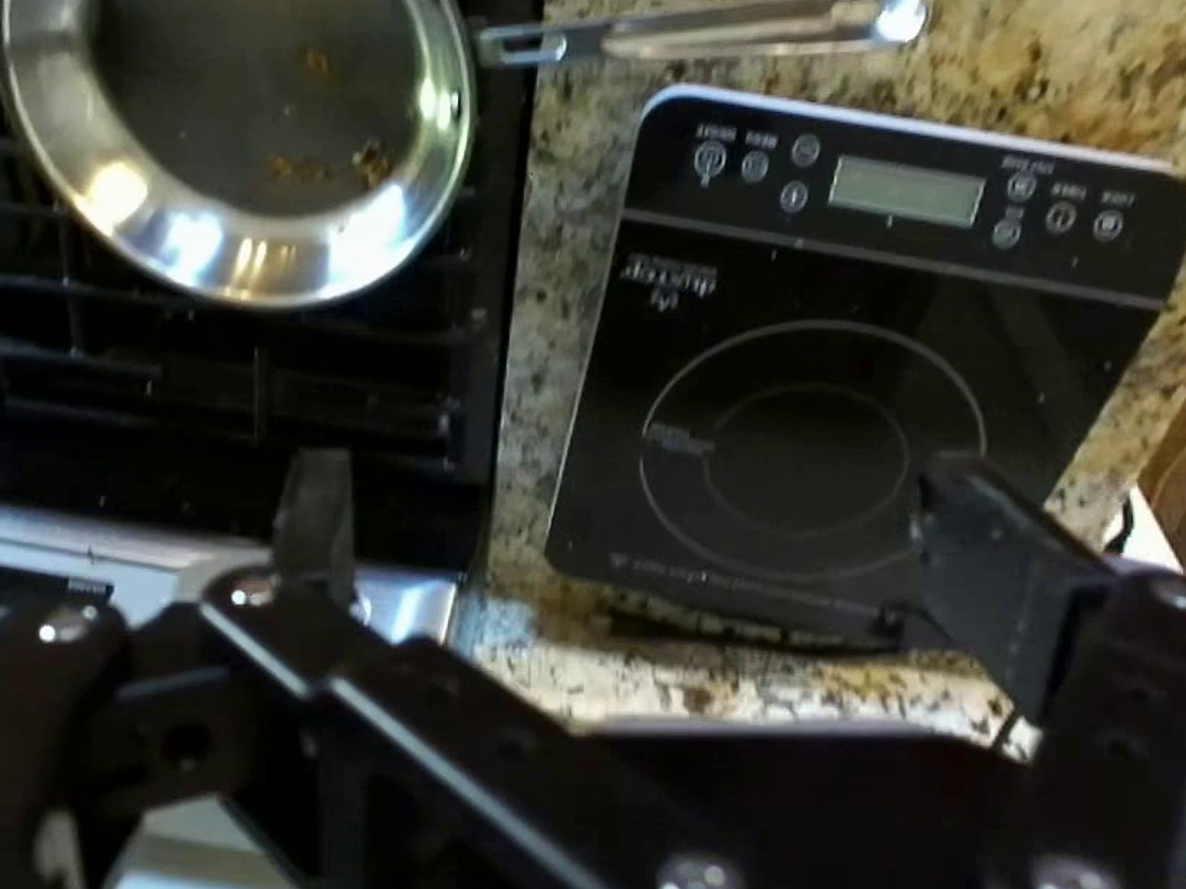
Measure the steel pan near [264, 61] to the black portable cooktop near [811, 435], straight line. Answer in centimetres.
39.6 cm
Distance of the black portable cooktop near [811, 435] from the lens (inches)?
25.5 in
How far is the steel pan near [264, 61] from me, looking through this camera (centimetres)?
60.5 cm
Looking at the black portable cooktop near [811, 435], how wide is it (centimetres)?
29.0 cm
